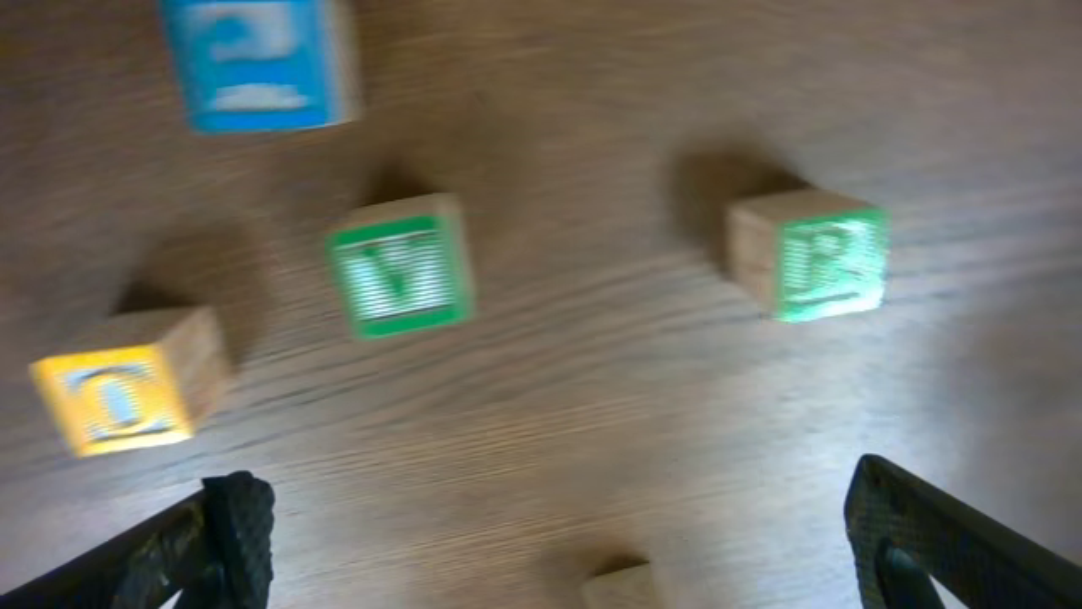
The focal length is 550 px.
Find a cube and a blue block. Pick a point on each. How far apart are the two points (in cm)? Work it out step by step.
Cube: pixel (132, 383), depth ≈ 14.7 cm
Blue block: pixel (264, 51), depth ≈ 12.2 cm
Offset across the image ≈ 9.2 cm
Depth offset = 14.7 − 12.2 = 2.5 cm
Distance = √(offset across the image² + depth offset²) = √(9.2² + 2.5²) = 9.5 cm
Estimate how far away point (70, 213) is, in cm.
15.9
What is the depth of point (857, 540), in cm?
8.4
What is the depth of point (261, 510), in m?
0.087
